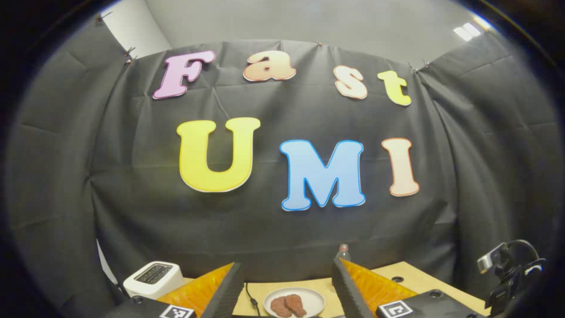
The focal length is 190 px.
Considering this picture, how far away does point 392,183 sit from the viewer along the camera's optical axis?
0.739 meters

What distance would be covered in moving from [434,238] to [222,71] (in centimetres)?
145.3

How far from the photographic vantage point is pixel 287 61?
3.088 ft

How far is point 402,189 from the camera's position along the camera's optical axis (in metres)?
0.718

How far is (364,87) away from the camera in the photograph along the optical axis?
3.005 feet

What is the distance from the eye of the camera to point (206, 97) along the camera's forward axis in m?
0.786

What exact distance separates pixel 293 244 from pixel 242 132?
543 mm

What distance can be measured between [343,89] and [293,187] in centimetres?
63.1

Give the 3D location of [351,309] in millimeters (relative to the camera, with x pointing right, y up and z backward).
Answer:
(40, -93, -68)

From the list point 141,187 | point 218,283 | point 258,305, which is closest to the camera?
point 218,283

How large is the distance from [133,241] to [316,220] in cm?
82.2

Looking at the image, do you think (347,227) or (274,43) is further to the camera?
(274,43)

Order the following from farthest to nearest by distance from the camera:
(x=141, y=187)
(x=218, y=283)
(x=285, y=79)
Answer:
(x=285, y=79), (x=141, y=187), (x=218, y=283)

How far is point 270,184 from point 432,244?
0.904 meters

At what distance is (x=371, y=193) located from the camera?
728 mm

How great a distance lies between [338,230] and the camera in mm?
702

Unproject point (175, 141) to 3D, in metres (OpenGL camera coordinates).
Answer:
(-0.442, 0.092, -0.695)

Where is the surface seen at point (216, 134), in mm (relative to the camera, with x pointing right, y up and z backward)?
(-270, 118, -740)

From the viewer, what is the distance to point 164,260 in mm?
577

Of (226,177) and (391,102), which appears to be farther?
(391,102)

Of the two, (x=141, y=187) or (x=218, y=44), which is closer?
(x=141, y=187)

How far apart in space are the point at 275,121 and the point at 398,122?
0.639 meters

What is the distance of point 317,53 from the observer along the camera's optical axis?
982 mm
